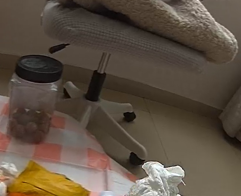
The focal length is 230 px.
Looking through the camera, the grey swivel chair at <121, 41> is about 50.3 centimetres away.
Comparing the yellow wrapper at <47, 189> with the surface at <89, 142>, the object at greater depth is the surface at <89, 142>.
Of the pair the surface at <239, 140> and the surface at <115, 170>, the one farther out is the surface at <239, 140>.
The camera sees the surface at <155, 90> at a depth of 146.4 centimetres.
